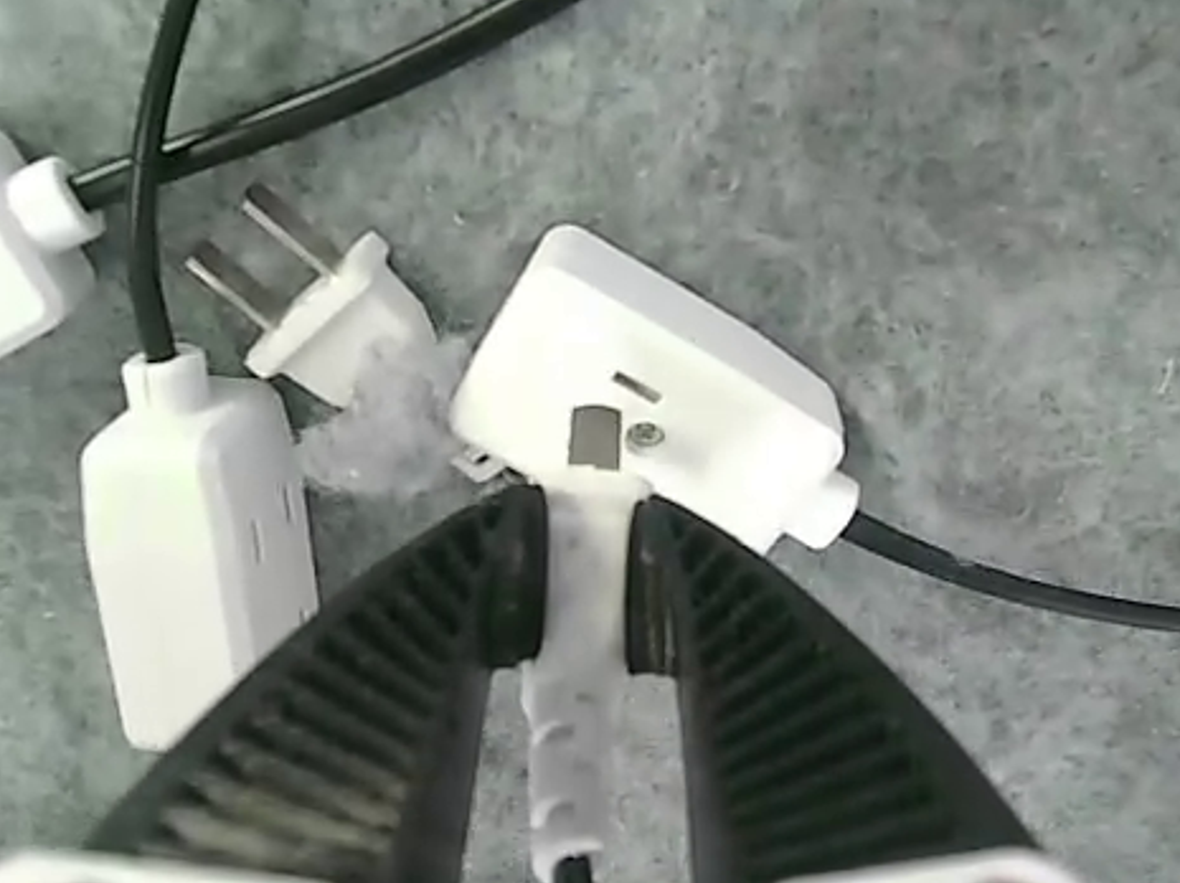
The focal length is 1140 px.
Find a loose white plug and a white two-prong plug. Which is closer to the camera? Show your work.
Loose white plug: at (341, 308), depth ≈ 15.7 cm
White two-prong plug: at (564, 701), depth ≈ 13.2 cm
Compare the depths: 13.2 < 15.7
Closer: white two-prong plug
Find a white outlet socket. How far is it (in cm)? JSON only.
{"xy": [645, 409], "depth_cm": 15.1}
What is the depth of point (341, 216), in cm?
16.2
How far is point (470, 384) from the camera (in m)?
0.152
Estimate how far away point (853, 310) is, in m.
0.165
